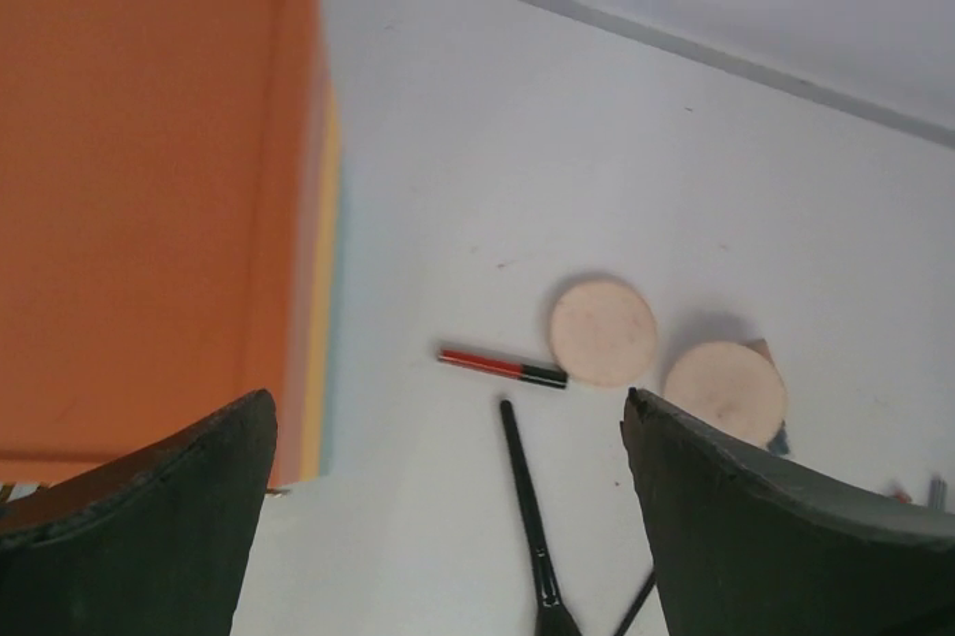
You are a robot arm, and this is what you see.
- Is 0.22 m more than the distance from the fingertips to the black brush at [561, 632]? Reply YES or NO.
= NO.
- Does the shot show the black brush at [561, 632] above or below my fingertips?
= Below.
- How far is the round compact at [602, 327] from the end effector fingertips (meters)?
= 0.346
